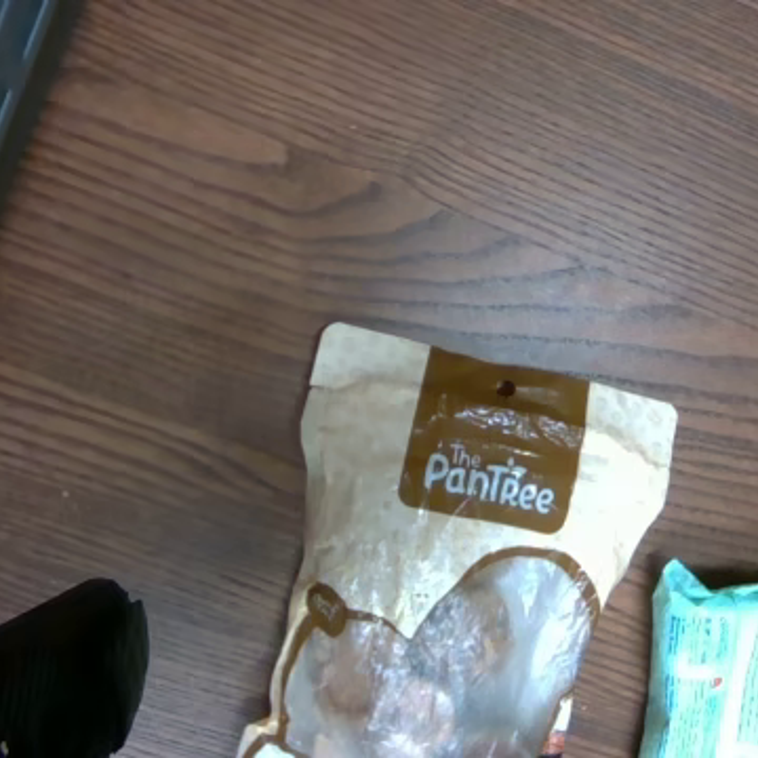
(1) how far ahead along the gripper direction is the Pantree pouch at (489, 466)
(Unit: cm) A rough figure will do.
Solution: 16
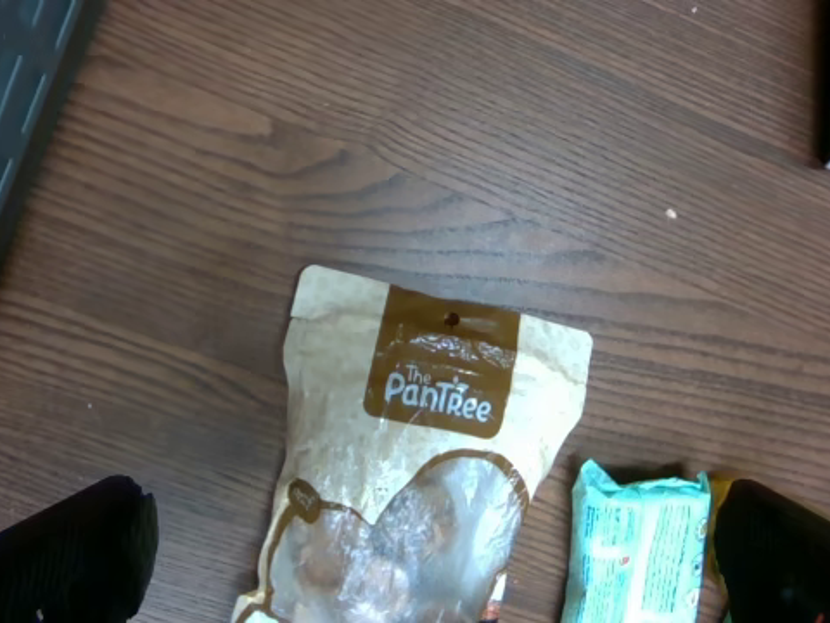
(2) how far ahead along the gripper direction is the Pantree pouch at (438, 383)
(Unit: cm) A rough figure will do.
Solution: 16
